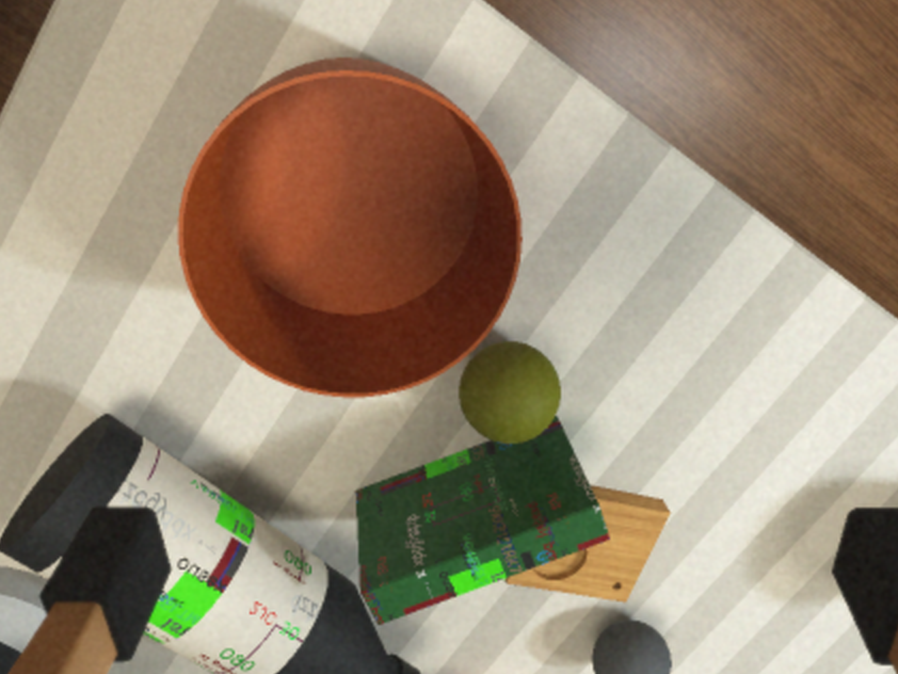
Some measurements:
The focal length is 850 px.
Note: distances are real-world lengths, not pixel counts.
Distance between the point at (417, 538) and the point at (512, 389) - 2.8 in
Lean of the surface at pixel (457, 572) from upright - 89 deg
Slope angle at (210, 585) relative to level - 31 deg
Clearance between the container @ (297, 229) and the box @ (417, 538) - 2.9 in
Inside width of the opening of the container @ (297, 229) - 4.0 in
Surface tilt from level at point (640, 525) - 0 deg
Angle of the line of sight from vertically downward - 26 deg
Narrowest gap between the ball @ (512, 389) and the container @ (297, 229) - 1.1 in
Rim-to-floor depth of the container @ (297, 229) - 2.3 in
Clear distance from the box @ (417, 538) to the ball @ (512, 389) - 0.4 in
